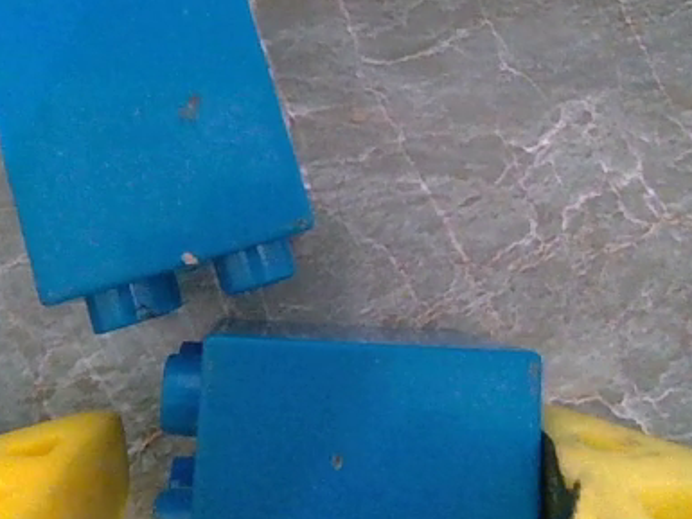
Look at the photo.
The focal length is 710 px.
After a pan to centre the small blue plastic brick at pixel (x=150, y=160) that goes twice as far as needed, on which side of centre does the small blue plastic brick at pixel (x=150, y=160) end up, right or left?
right
After trading the spots of the blue lego at pixel (x=362, y=478) and the small blue plastic brick at pixel (x=150, y=160), which way would the blue lego at pixel (x=362, y=478) have moved in the picture, right or left?
left
Treating the image as a 2D array with row 0 at the bottom, is the small blue plastic brick at pixel (x=150, y=160) in a higher-numbered row than the blue lego at pixel (x=362, y=478)?
yes
